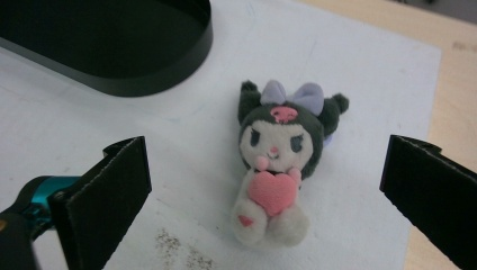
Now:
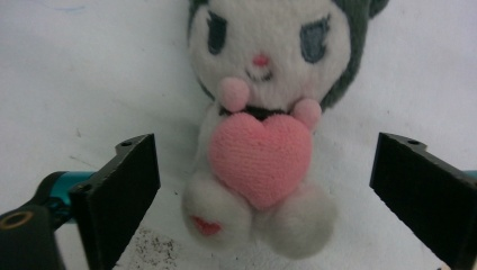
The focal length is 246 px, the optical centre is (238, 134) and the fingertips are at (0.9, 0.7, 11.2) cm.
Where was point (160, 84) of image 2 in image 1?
[214, 162]
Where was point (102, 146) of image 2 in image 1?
[177, 194]
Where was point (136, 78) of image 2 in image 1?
[202, 157]
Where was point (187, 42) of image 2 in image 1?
[239, 140]
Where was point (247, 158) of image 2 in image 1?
[267, 188]
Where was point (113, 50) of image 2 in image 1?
[191, 141]
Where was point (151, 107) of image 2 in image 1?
[208, 173]
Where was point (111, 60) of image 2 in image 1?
[190, 146]
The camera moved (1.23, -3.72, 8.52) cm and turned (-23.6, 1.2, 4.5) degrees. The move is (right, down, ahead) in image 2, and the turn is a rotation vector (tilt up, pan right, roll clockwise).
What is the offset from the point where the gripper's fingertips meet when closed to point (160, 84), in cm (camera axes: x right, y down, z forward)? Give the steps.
Same point in image 1: (214, 162)
Lens distortion: small
With the camera's turn undone = (214, 162) rotated by (23.6, -1.2, -4.5) degrees = (206, 60)
Shift in x = 206 − 160 = 46 px
Pixels from centre = 206 − 238 = -32 px
Depth = (focal length × move right − pixels from centre × move ahead) ÷ shift = (246 × 1.23 − (-32) × 8.52) ÷ 46 = (302.58 − (-272.64)) ÷ 46 = 575.22 ÷ 46 = 12.5 cm
Right of the camera = (x − centre x) × depth ÷ focal length = (160 − 238) × 12.5 ÷ 246 = -4.0 cm
Down from the camera = (y − centre y) × depth ÷ focal length = (84 − 134) × 12.5 ÷ 246 = -2.5 cm
Offset = (right, down, depth) − fingertips = (-4.0, -2.5, 12.5) − (0.9, 0.7, 11.2) = (-4.9, -3.2, 1.3) cm
Is that point where the fingertips would close? no
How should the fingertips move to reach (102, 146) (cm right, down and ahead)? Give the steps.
Same point in image 1: (177, 194)
Lens distortion: small
With the camera's turn undone = (177, 194) rotated by (23.6, -1.2, -4.5) degrees = (173, 96)
Shift in x = 173 − 102 = 71 px
Pixels from centre = 173 − 238 = -65 px
Depth = (focal length × move right − pixels from centre × move ahead) ÷ shift = (246 × 1.23 − (-65) × 8.52) ÷ 71 = (302.58 − (-553.8)) ÷ 71 = 856.38 ÷ 71 = 12.1 cm
Right of the camera = (x − centre x) × depth ÷ focal length = (102 − 238) × 12.1 ÷ 246 = -6.7 cm
Down from the camera = (y − centre y) × depth ÷ focal length = (146 − 134) × 12.1 ÷ 246 = 0.6 cm
Offset = (right, down, depth) − fingertips = (-6.7, 0.6, 12.1) − (0.9, 0.7, 11.2) = (-7.6, -0.1, 0.9) cm
Is that point where the fingertips would close? no
